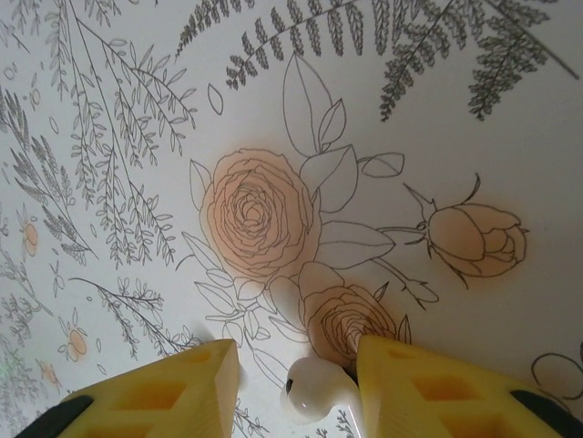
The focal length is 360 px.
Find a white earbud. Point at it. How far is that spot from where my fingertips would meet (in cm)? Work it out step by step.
Where the fingertips would meet: pixel (298, 354), depth ~ 9.3 cm
White earbud: pixel (315, 389), depth ~ 8.3 cm
Ahead = object depth - fingertip depth = 8.3 - 9.3 = -1.0 cm
Right of the fingertips ~ 0.4 cm
Down from the fingertips ~ 0.5 cm
Total distance = sqrt(ahead**2 + right**2 + down**2) = sqrt((-1.0)**2 + 0.4**2 + 0.5**2) = 1.2 cm
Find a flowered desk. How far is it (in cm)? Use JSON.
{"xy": [475, 136], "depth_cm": 7.2}
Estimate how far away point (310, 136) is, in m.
0.090
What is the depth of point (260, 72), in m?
0.094
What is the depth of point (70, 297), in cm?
16.7
